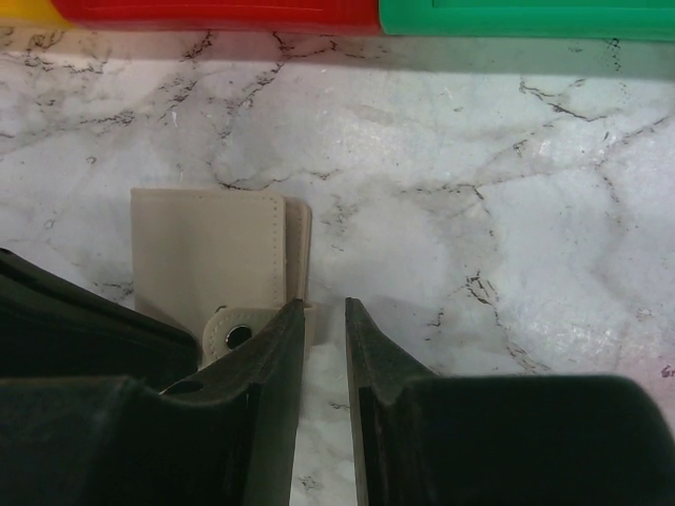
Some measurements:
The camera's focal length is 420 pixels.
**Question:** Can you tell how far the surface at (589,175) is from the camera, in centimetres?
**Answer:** about 14.0 cm

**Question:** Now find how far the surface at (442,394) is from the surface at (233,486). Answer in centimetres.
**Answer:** about 4.7 cm

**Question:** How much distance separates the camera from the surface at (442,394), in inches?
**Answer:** about 1.3 in

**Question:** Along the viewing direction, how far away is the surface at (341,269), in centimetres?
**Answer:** about 17.0 cm

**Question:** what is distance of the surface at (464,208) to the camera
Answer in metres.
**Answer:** about 0.153 m

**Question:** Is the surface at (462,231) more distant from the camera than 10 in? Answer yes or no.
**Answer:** no

